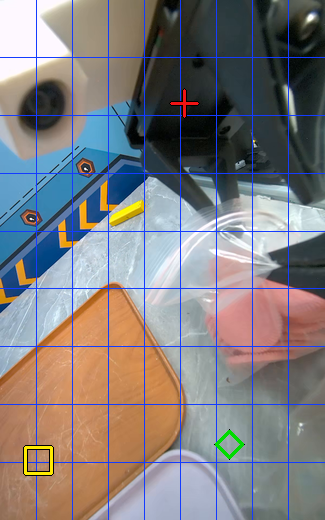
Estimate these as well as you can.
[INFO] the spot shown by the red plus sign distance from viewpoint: 10 cm
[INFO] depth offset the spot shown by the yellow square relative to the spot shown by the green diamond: 7 cm
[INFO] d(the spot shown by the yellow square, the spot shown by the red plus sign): 35 cm
